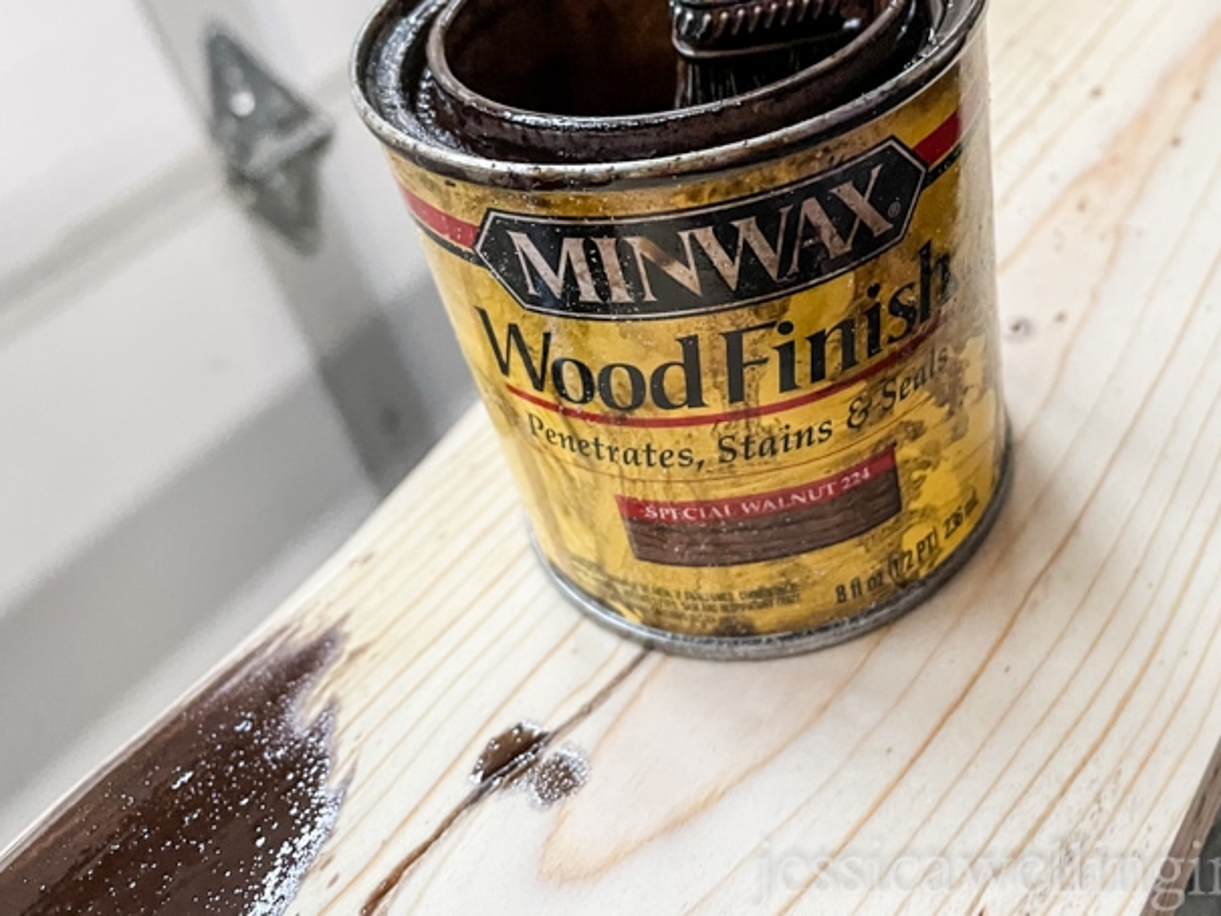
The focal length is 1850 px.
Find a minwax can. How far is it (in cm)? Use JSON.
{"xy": [711, 277], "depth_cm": 20.8}
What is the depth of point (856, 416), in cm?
22.6
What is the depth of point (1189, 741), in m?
0.24
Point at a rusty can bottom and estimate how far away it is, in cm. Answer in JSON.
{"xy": [792, 640], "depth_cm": 25.1}
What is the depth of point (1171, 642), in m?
0.25
